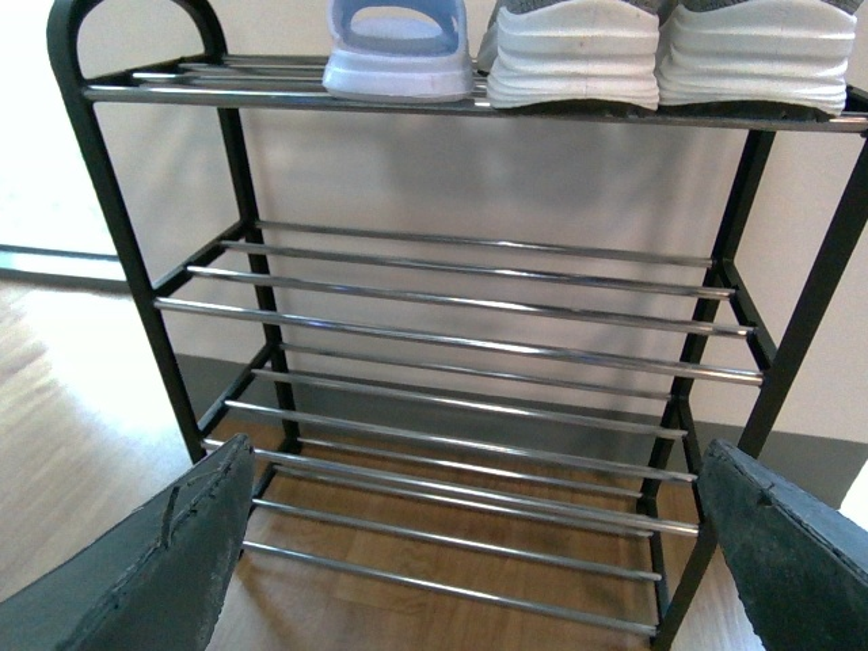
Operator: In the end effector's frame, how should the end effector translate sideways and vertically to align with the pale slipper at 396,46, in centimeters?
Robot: 3.1 cm left, 5.7 cm up
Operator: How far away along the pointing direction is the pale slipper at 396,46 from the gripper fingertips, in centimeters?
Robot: Approx. 28.5 cm
